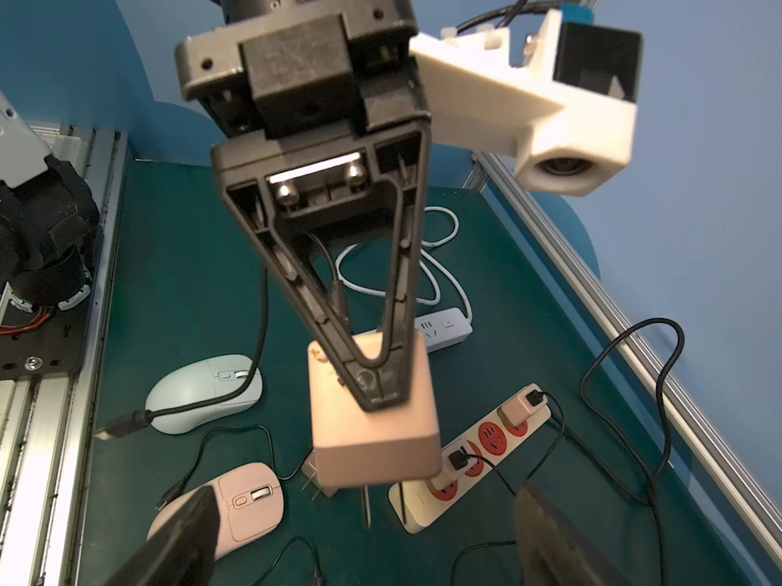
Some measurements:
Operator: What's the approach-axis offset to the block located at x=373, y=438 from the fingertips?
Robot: 2.2 centimeters
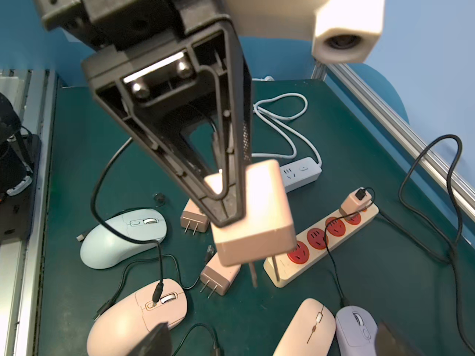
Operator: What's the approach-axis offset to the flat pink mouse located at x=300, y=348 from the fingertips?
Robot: 14.8 centimeters
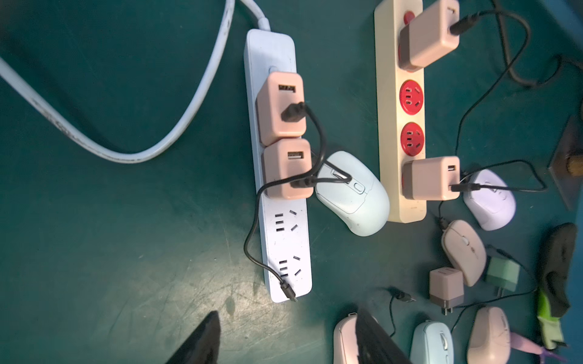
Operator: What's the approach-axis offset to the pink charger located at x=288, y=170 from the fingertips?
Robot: 7.2 centimeters
